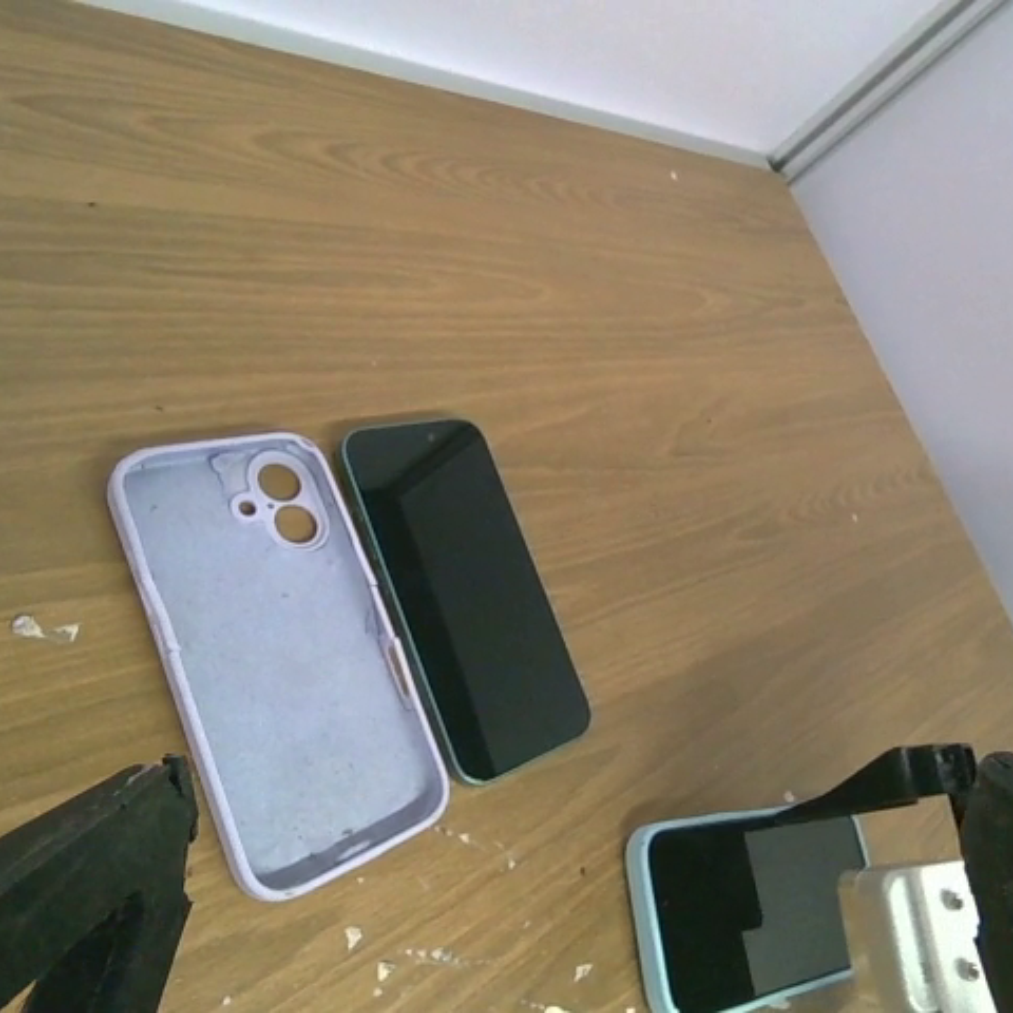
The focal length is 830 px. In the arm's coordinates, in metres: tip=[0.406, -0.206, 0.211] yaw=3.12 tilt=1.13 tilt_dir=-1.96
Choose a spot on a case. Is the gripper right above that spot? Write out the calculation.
Case: at (283, 659)
Spot straight below the gripper: (151, 938)
Gap right in the image: about 0.021 m
Gap up in the image: about 0.086 m
Image right, in the arm's axes = (cos(yaw), sin(yaw)) = (cos(3.12), sin(3.12)) = (-1.000, 0.022)
Image up, in the arm's axes = (-sin(yaw), cos(yaw)) = (-0.022, -1.000)
Move = gap right * image right + gap up * image up = 0.021 * (-1.000, 0.022) + 0.086 * (-0.022, -1.000) = (-0.023, -0.086) m
New position = tip + move = (0.406, -0.206) + (-0.023, -0.086) = (0.383, -0.292) m
Distance to move = sqrt((-0.023)^2 + (-0.086)^2) = 0.089 m
Lined up (within 0.02 m)? 0.089 >= 0.02, so no
